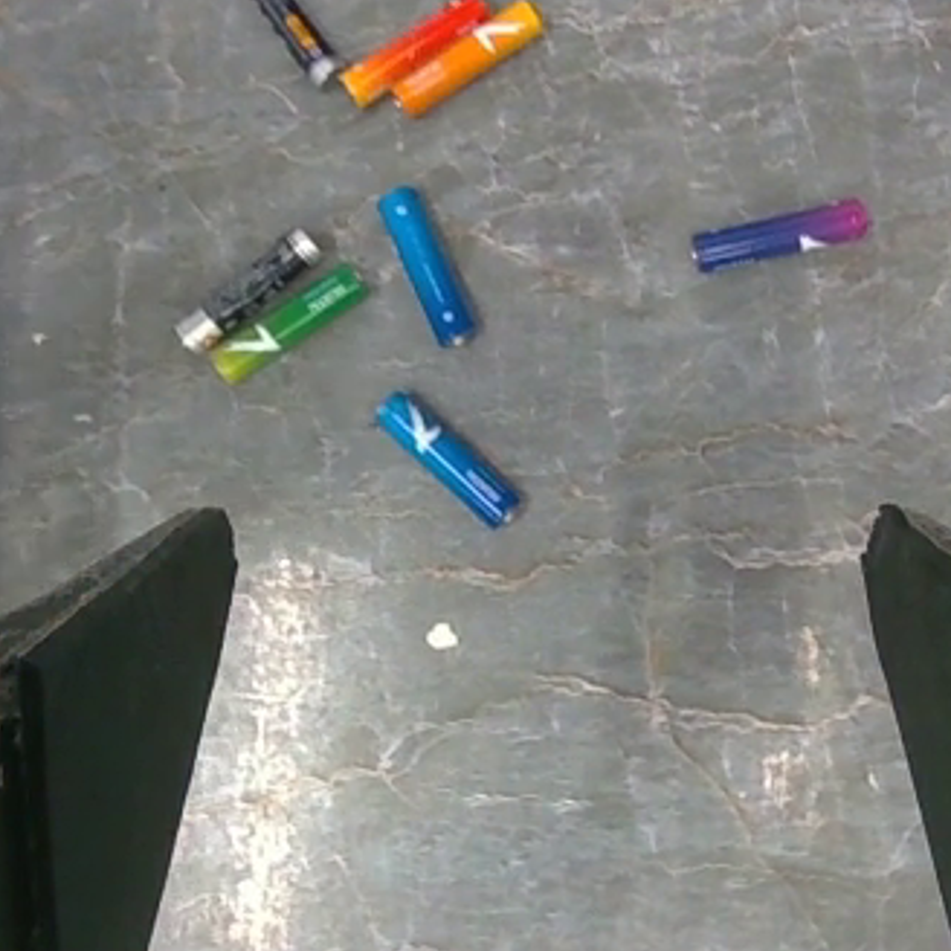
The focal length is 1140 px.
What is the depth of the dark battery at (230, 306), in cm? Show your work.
True size: about 4.2 cm
Edges: (184, 343), (311, 243)
Size in the image = sqrt((311 - 184)^2 + (343 - 243)^2) = 162 px
Depth = focal length * true size / size in the image = 1140 * 4.2 / 162 = 29.6 cm
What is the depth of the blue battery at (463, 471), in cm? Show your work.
True size: about 4.3 cm
Edges: (387, 401), (513, 517)
Size in the image = sqrt((513 - 387)^2 + (517 - 401)^2) = 171 px
Depth = focal length * true size / size in the image = 1140 * 4.3 / 171 = 28.7 cm
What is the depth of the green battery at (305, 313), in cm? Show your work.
True size: about 4.3 cm
Edges: (219, 368), (361, 279)
Size in the image = sqrt((361 - 219)^2 + (368 - 279)^2) = 168 px
Depth = focal length * true size / size in the image = 1140 * 4.3 / 168 = 29.2 cm
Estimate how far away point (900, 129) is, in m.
0.294
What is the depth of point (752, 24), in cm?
30.1
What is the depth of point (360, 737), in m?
0.283
